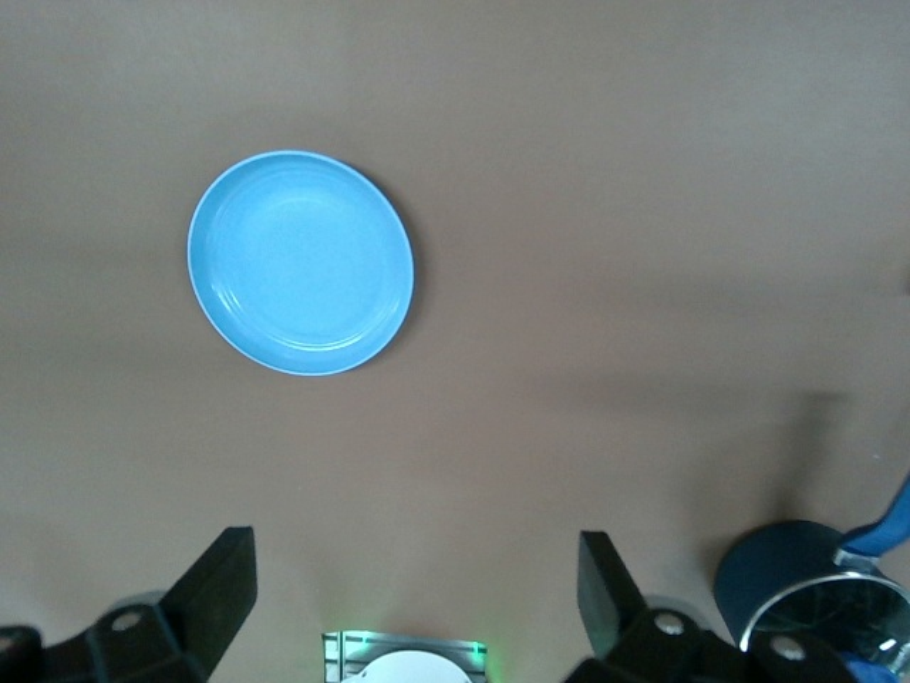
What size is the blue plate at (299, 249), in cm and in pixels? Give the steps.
True size: about 19.8 cm
Opposite edges: (217, 179), (384, 346)
Apparent size = sqrt((384 - 217)^2 + (346 - 179)^2) = 236 px
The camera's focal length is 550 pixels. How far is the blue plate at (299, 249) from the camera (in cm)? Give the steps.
Distance from the camera = focal length * true size / apparent size = 550 * 19.8 / 236 = 46.1 cm
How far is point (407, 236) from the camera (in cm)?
48.7
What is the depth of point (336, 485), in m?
0.581
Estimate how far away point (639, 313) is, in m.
0.504
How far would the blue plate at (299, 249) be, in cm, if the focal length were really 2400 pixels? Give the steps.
Distance from the camera = focal length * true size / apparent size = 2400 * 19.8 / 236 = 201.4 cm
